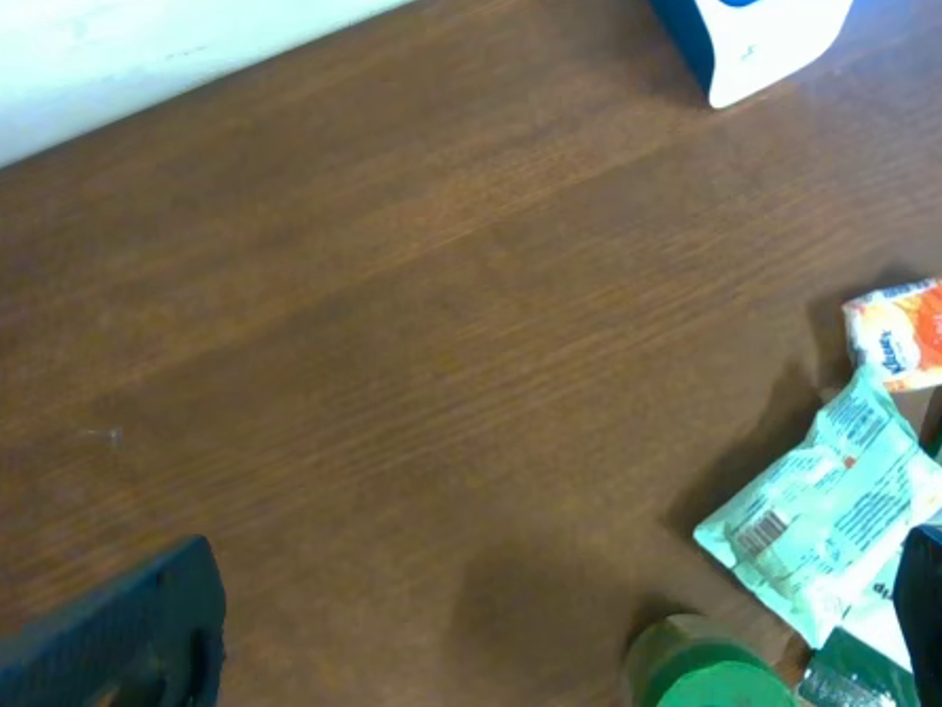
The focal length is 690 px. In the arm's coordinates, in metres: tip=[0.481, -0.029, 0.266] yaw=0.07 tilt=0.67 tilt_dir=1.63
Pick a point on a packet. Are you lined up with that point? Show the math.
Packet: at (807, 530)
Where the gripper would land if lowered straight down: (557, 503)
Gap right in the picture: about 0.124 m
Gap up in the picture: about -0.013 m
Picture right, in the arm's axes = (cos(yaw), sin(yaw)) = (cos(0.07), sin(0.07)) = (0.998, 0.070)
Picture up, in the arm's axes = (-sin(yaw), cos(yaw)) = (-0.070, 0.998)
Move = gap right * picture right + gap up * picture up = 0.124 * (0.998, 0.070) + (-0.013) * (-0.070, 0.998) = (0.125, -0.004) m
Target = tip + move = (0.481, -0.029) + (0.125, -0.004) = (0.606, -0.033) m
Length of the move = sqrt(0.125^2 + (-0.004)^2) = 0.125 m
Lined up (within 0.02 m)? 0.125 >= 0.02, so no
